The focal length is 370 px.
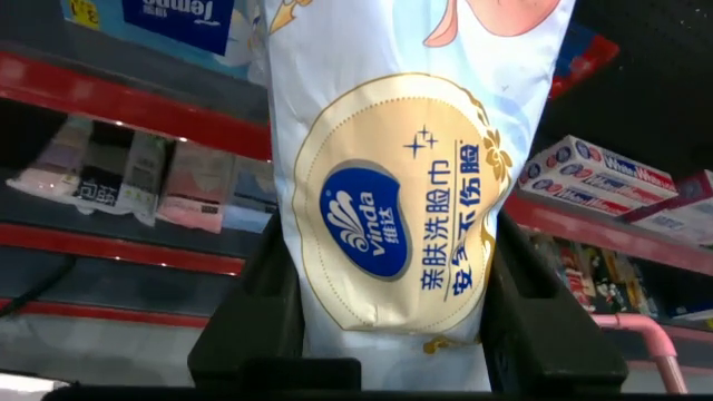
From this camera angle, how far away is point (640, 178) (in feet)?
1.568

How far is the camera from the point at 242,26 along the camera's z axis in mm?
331

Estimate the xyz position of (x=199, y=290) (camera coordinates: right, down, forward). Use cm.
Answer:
(-42.9, 23.4, 99.0)

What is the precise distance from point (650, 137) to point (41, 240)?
0.957 metres

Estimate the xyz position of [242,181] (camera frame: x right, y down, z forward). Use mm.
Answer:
(-231, -48, 732)

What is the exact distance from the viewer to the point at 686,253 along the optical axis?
25.77 inches

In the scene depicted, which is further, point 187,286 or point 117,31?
point 187,286

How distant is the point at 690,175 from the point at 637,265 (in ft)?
3.136

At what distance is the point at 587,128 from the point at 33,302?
3.904 feet

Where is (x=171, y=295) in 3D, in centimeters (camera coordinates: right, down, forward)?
(-49.4, 24.2, 96.1)

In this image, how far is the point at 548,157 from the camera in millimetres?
465

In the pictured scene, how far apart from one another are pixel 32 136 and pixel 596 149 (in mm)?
906

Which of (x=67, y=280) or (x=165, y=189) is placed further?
(x=67, y=280)

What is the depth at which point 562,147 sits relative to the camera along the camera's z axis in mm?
450

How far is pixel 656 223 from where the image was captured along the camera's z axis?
1.922 ft

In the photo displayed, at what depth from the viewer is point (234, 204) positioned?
70.4 centimetres

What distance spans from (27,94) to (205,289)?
2.502 ft

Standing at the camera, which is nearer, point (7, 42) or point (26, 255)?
point (7, 42)

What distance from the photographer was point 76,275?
0.901 meters

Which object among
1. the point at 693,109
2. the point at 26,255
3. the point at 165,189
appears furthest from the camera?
the point at 26,255

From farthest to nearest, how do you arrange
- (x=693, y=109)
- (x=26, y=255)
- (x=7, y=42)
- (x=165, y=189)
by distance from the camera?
(x=26, y=255) → (x=165, y=189) → (x=693, y=109) → (x=7, y=42)

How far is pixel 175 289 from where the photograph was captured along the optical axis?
38.14 inches

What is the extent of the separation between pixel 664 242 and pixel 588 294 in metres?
0.544
